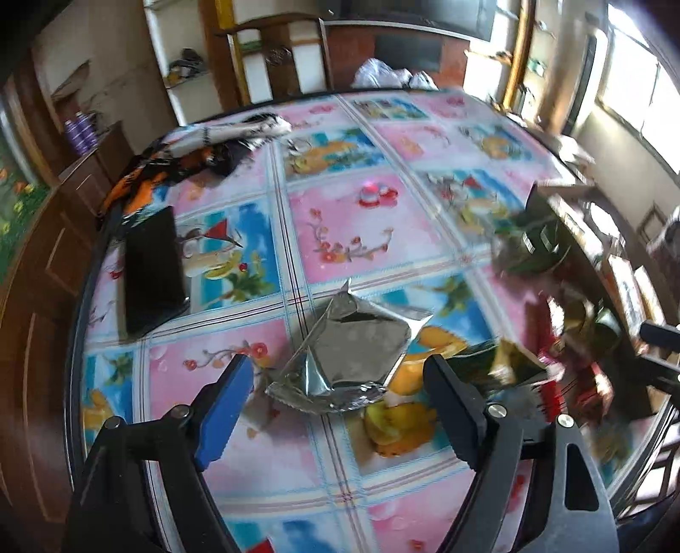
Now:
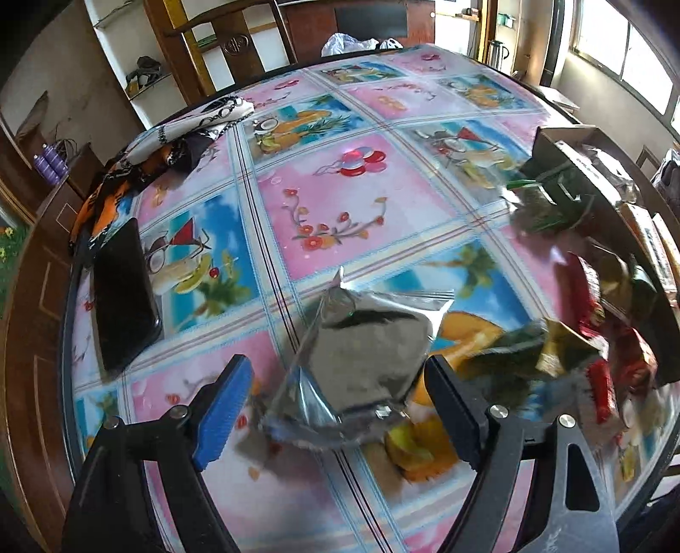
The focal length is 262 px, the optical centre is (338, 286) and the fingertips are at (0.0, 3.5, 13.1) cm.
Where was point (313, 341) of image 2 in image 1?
[320, 330]
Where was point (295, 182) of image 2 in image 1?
[320, 204]
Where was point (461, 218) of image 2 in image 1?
[451, 254]
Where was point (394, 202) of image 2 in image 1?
[398, 234]
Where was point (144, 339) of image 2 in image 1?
[171, 311]
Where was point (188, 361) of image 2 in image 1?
[210, 335]
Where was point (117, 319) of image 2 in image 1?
[145, 291]
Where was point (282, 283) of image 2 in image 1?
[300, 284]
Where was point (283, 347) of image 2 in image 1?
[294, 333]
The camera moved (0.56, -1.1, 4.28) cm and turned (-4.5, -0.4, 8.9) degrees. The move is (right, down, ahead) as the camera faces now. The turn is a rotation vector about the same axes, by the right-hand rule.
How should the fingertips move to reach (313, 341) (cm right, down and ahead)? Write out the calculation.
In image 1: (320, 330)
Lens distortion: small
Corrected for the turn = (320, 330) rotated by (4.5, 0.4, -8.9) degrees = (327, 311)
Disparity in y = 311 - 341 = -30 px
Pixels from centre = 311 - 286 = 25 px
Depth = (focal length * move down - pixels from centre * move ahead) / disparity = (262 * (-1.1) - 25 * 4.28) / (-30) = (-288.2 - 107) / (-30) = -395.2 / (-30) = 13.2 cm
Right of the camera = (x - centre x) * depth / focal length = (313 - 338) * 13.2 / 262 = -1.3 cm
Down from the camera = (y - centre y) * depth / focal length = (341 - 286) * 13.2 / 262 = 2.8 cm
From the fingertips = (right, down, depth) - fingertips = (-1.3, 2.8, 13.2) - (0.0, 3.5, 13.1) = (-1.3, -0.7, 0.1) cm
Between the fingers? yes
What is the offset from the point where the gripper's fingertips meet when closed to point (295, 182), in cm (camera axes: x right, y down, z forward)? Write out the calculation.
In image 1: (320, 204)
Lens distortion: too large to triangulate
Estimated depth ~ 20.7 cm
Right of the camera ~ -3.7 cm
Down from the camera ~ -8.8 cm
From the fingertips = (right, down, depth) - fingertips = (-3.7, -8.8, 20.7) - (0.0, 3.5, 13.1) = (-3.7, -12.3, 7.6) cm
Between the fingers? no
